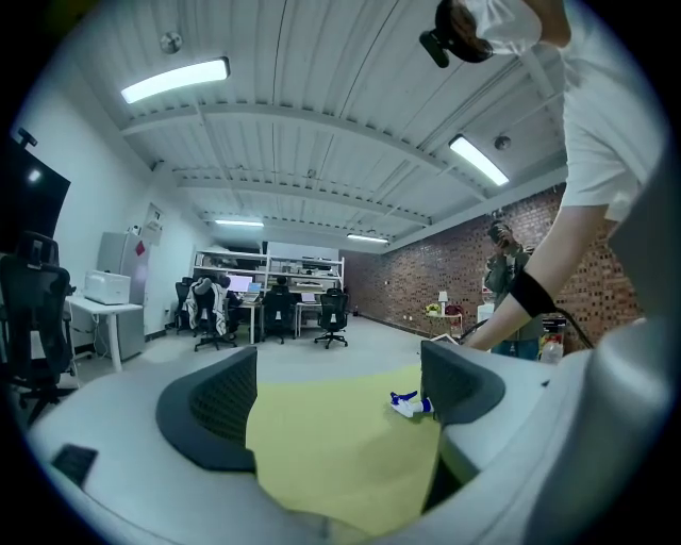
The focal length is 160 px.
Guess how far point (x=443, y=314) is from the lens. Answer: Roughly 2.18 m
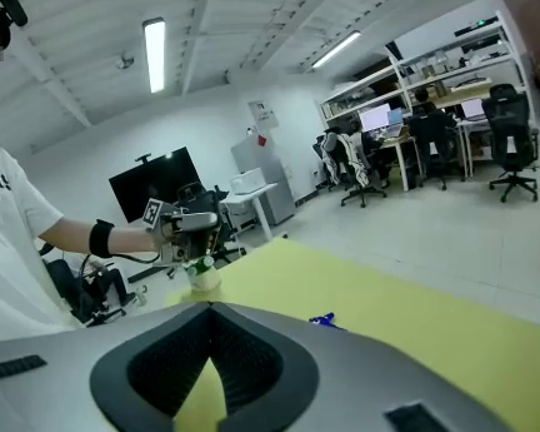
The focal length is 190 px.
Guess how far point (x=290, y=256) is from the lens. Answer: Roughly 0.74 m
